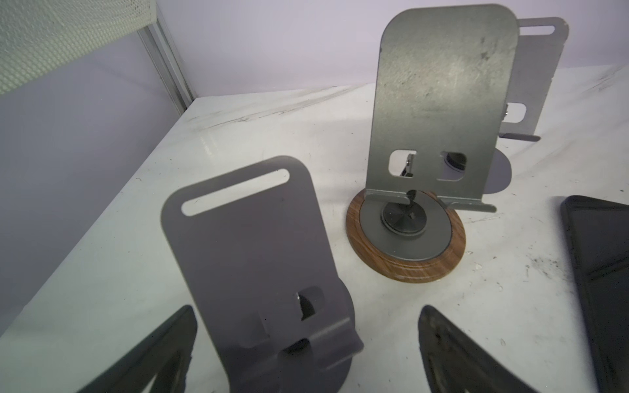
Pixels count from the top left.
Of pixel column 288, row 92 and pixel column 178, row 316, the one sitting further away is pixel column 288, row 92.
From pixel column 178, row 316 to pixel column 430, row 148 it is 144 millimetres.
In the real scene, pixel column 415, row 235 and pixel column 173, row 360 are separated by 165 millimetres, point to point.
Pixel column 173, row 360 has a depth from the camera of 80 millimetres.
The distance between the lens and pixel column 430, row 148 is 127 millimetres.
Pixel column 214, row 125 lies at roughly 345 millimetres from the camera.
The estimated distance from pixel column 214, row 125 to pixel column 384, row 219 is 290 millimetres.
